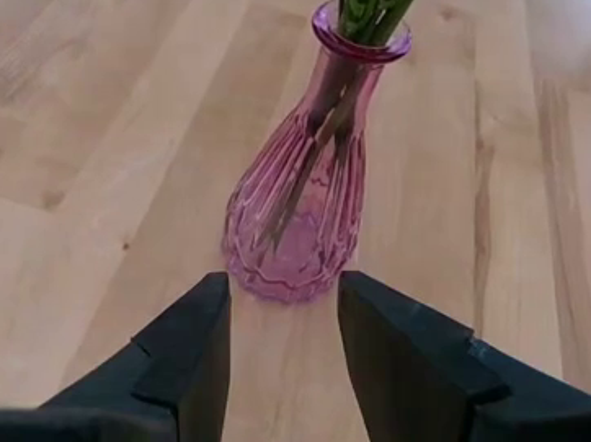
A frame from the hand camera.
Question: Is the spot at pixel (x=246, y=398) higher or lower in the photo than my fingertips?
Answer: lower

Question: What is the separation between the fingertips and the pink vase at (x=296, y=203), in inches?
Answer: 5.0

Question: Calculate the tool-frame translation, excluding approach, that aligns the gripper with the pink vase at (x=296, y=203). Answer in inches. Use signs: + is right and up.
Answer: (0.7, -0.8)

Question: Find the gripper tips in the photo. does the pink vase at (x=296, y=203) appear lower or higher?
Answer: higher

